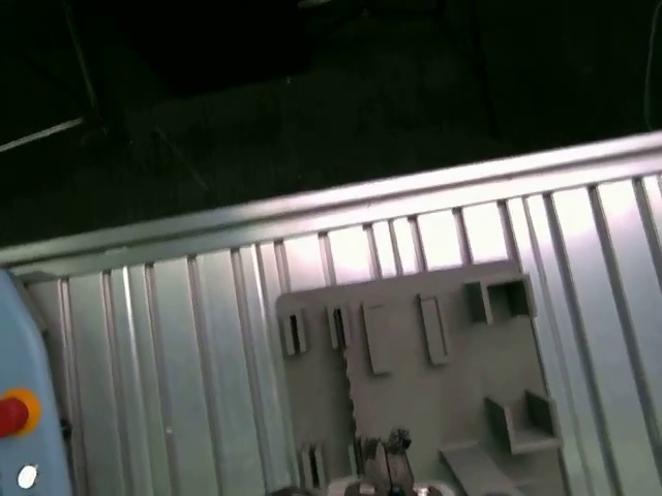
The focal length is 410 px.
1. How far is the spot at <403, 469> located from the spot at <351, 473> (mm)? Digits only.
215
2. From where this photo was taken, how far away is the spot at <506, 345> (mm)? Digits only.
337
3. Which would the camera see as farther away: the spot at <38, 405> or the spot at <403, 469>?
spot at <38, 405>
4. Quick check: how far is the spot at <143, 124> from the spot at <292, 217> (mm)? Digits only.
1002
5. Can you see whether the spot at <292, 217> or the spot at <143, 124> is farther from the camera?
spot at <143, 124>
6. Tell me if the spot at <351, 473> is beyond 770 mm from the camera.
No
